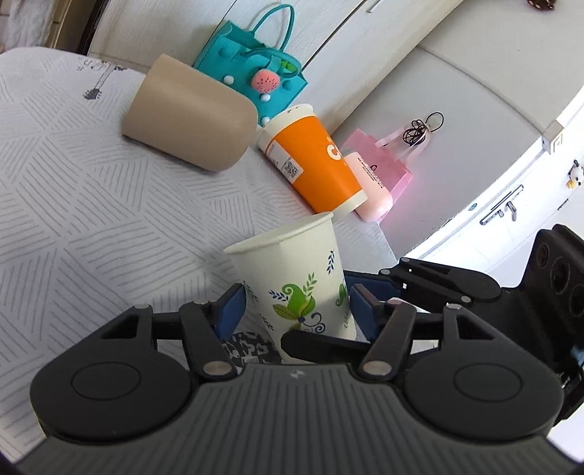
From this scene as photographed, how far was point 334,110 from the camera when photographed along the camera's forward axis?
1080 mm

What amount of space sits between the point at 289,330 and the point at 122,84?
0.293 meters

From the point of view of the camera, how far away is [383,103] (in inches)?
40.59

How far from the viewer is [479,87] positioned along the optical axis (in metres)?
0.709

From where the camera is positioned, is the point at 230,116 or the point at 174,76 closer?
the point at 174,76

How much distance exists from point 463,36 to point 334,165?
1.072 meters

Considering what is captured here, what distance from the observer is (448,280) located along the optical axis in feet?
0.552

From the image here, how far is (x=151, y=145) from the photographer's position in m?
0.195

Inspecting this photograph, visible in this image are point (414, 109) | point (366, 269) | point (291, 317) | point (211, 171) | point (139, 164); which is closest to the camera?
point (291, 317)

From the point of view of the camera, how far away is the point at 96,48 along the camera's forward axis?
0.493 metres

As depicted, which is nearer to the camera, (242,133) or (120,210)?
(120,210)

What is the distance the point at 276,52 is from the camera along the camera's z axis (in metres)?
0.543

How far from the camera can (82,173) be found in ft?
0.471

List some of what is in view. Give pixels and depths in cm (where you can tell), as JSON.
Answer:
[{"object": "pink bag", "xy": [387, 161], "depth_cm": 88.1}, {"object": "teal felt bag", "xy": [256, 69], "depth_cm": 61.1}, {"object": "pink bottle", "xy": [369, 186]}, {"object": "beige cup", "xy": [190, 113], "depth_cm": 17.9}, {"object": "orange cup", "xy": [314, 161], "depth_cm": 28.8}]

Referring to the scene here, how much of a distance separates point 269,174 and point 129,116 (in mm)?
173

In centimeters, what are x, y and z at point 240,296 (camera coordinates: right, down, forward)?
(-2.8, 3.5, 13.2)

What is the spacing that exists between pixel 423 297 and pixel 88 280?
20.3cm

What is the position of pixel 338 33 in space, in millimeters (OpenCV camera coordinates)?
(150, -674, 766)
